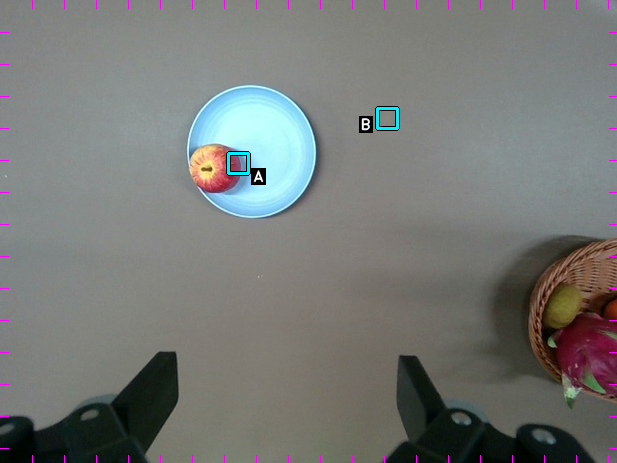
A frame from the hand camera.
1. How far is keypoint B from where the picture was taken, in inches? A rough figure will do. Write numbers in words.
Twenty-three inches
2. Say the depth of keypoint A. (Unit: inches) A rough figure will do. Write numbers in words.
Twenty-two inches
